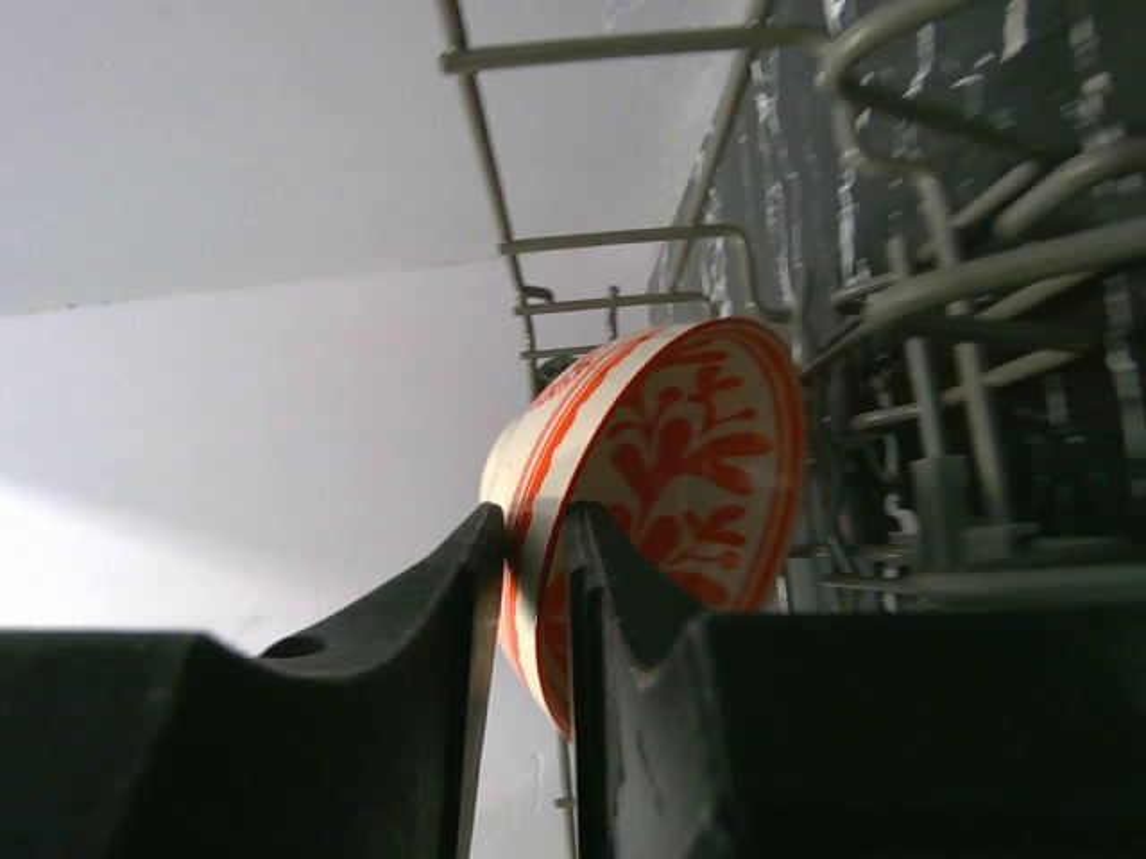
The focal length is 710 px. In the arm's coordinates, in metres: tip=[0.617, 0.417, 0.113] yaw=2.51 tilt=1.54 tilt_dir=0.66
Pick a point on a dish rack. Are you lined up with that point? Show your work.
Dish rack: pixel (985, 544)
Spot straight below the gripper: (536, 515)
Error right in the picture ≈ -0.003 m
Error up in the picture ≈ 0.020 m, ignoring height (the point only appears below the landing spot because of the viewpoint)
Picture right, in the arm's axes = (cos(yaw), sin(yaw)) = (cos(2.51), sin(2.51)) = (-0.807, 0.590)
Picture up, in the arm's axes = (-sin(yaw), cos(yaw)) = (-0.590, -0.807)
Move = error right × picture right + error up × picture up = -0.003 × (-0.807, 0.590) + 0.020 × (-0.590, -0.807) = (-0.009, -0.018) m
Target = tip + move = (0.617, 0.417) + (-0.009, -0.018) = (0.608, 0.399) m
Length of the move = √((-0.009)² + (-0.018)²) = 0.02012 m
Lined up (within 0.02 m)? 0.02012 ≥ 0.02, so no
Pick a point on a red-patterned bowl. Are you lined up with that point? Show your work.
Red-patterned bowl: pixel (674, 425)
Spot straight below the gripper: (536, 515)
Error right in the picture ≈ 0.003 m
Error up in the picture ≈ -0.035 m, ignoring height (the point only appears above the landing spot because of the viewpoint)
Picture right, in the arm's axes = (cos(yaw), sin(yaw)) = (cos(2.51), sin(2.51)) = (-0.807, 0.590)
Picture up, in the arm's axes = (-sin(yaw), cos(yaw)) = (-0.590, -0.807)
Move = error right × picture right + error up × picture up = 0.003 × (-0.807, 0.590) + (-0.035) × (-0.590, -0.807) = (0.018, 0.030) m
Target = tip + move = (0.617, 0.417) + (0.018, 0.030) = (0.635, 0.447) m
Length of the move = √(0.018² + 0.030²) = 0.035 m
Lined up (within 0.02 m)? 0.035 ≥ 0.02, so no
